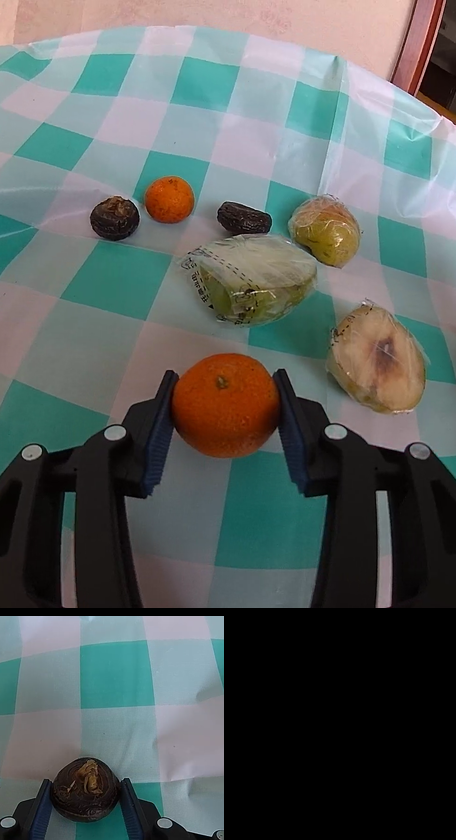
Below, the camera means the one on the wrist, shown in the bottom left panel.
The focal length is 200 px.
Would you say the dark fruit at (86, 789) is wider than 0.02 meters? yes
how far the dark fruit at (86, 789) from the checked cloth at (118, 676)
Answer in a sentence. Between the dark fruit at (86, 789) and the checked cloth at (118, 676), the distance is 0.092 meters.
